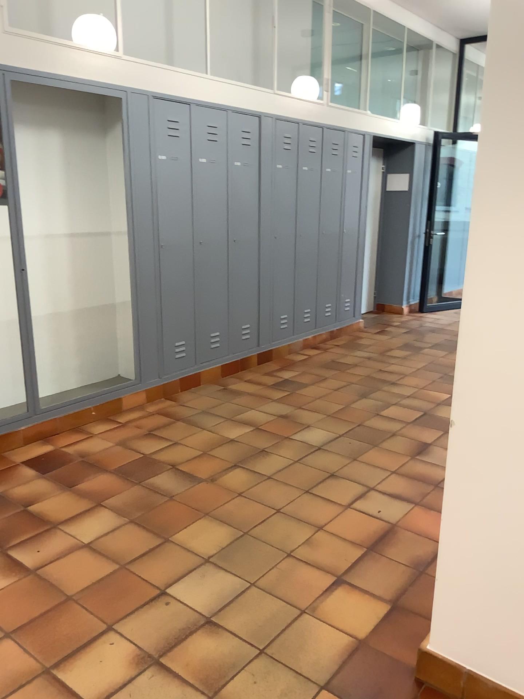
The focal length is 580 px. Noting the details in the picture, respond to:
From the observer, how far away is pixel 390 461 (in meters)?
3.41

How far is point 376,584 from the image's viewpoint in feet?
7.60

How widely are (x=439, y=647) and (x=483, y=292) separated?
1.13 metres

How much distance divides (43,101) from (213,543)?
295cm

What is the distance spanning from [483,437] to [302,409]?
2.66 metres

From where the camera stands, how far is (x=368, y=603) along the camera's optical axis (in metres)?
2.21

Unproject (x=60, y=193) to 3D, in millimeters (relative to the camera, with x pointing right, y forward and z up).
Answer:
(-1374, 3967, 1012)

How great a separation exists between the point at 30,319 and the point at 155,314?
2.88ft

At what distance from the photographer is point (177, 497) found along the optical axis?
9.77ft

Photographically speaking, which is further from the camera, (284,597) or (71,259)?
(71,259)

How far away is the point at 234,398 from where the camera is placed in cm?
440

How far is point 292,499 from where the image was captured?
297 cm

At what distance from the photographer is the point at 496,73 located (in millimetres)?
1415

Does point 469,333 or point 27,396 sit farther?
point 27,396

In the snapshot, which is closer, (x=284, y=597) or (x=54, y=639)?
(x=54, y=639)

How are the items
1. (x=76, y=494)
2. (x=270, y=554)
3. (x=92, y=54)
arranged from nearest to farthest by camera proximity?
(x=270, y=554) → (x=76, y=494) → (x=92, y=54)

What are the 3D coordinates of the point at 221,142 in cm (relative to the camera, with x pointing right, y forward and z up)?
(-32, 459, 158)

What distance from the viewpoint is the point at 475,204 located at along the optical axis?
1.51 m

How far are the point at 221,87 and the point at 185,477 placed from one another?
2.95m

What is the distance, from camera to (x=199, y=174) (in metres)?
4.49

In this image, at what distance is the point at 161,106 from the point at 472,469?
3.40 meters

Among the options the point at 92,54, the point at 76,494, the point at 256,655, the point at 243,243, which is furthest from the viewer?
the point at 243,243

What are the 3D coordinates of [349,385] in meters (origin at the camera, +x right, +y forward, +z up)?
(0.73, 4.76, -0.35)
